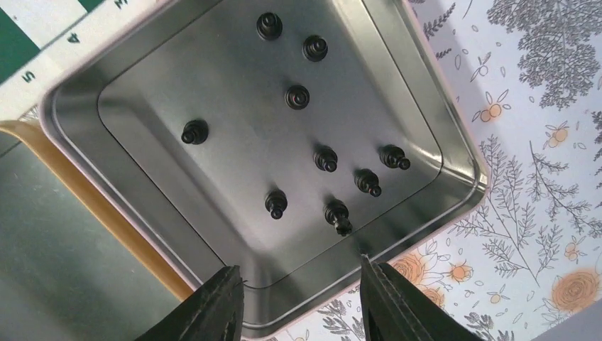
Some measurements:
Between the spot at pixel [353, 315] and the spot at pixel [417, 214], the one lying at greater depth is the spot at pixel [353, 315].
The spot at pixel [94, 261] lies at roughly 21.4 centimeters from the camera.
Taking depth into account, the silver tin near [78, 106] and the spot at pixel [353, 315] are 25.3 centimeters apart.
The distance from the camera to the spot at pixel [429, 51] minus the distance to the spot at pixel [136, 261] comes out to -6.5 centimeters.
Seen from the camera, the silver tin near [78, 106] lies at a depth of 17.9 centimeters.
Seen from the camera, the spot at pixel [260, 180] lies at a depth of 21.6 centimeters.
